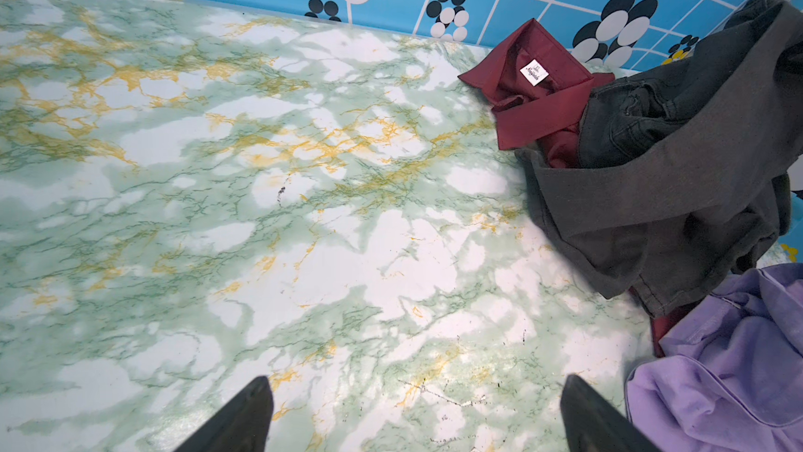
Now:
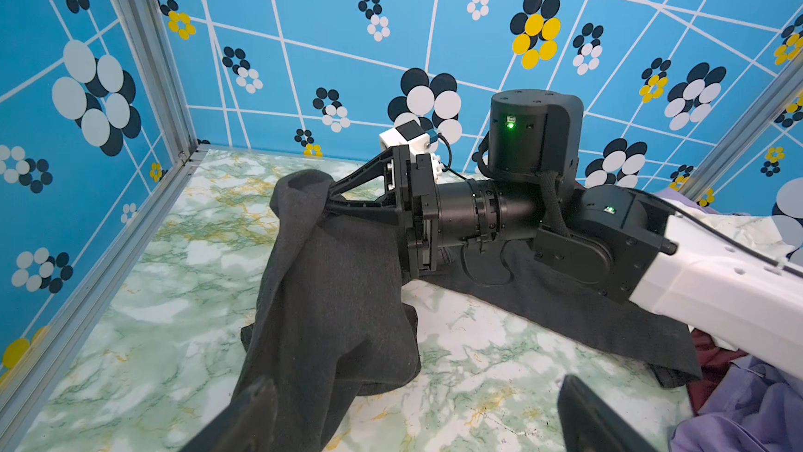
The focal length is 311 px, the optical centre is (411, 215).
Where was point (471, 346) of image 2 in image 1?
[410, 297]
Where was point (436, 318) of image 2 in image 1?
[364, 262]
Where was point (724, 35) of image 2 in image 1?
out of view
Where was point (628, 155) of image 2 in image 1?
[630, 18]
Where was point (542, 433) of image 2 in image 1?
[491, 399]
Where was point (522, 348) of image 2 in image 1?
[476, 291]
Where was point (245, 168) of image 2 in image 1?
[25, 12]
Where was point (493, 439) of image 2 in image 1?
[432, 418]
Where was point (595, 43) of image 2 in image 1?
out of view
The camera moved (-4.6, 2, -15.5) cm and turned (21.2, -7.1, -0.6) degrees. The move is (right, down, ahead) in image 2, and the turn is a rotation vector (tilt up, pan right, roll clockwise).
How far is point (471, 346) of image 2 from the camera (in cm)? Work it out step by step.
In image 1: (410, 297)
Lens distortion: small, but non-square pixels can throw off triangulation
Depth ≈ 41.6 cm
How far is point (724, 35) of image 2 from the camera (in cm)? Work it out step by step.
In image 1: out of view, so can't triangulate
Depth ≈ 60.0 cm
